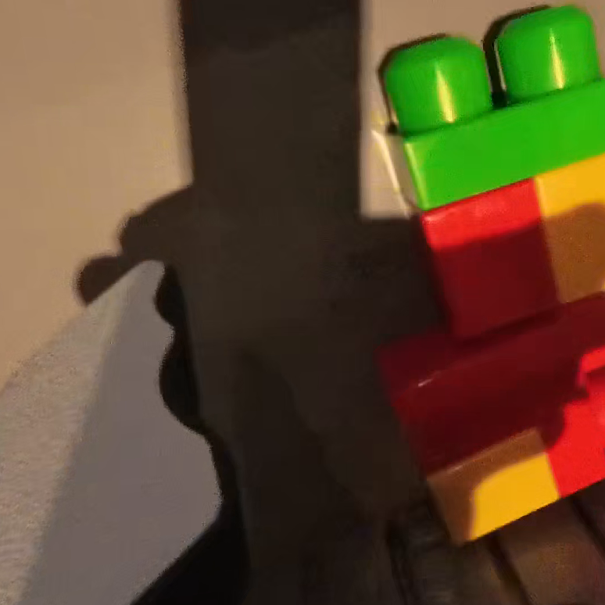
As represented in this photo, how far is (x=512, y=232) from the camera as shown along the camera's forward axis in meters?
0.161

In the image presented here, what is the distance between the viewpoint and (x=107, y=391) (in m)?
0.095

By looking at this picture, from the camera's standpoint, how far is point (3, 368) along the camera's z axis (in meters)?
0.208

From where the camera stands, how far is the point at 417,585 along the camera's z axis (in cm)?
20.0

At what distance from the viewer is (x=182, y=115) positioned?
0.186 meters

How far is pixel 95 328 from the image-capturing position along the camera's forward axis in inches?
4.30

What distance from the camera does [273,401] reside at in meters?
0.214

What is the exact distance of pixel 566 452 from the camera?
18.8 centimetres
